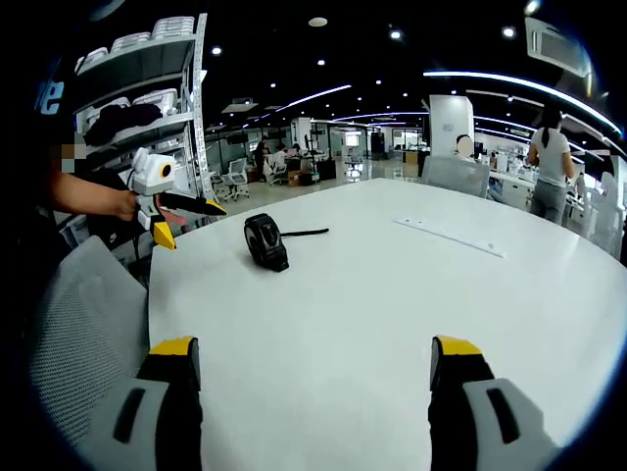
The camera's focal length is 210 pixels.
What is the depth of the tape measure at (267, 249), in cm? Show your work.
Actual size ≈ 10.2 cm
Edge pixels: (256, 215), (274, 270)
Size in the image = sqrt((274 - 256)^2 + (270 - 215)^2) = 58 px
Depth = focal length * actual size / size in the image = 210 * 10.2 / 58 = 36.9 cm
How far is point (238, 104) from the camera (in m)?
4.101
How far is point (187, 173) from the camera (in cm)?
104.2
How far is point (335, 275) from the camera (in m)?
0.330
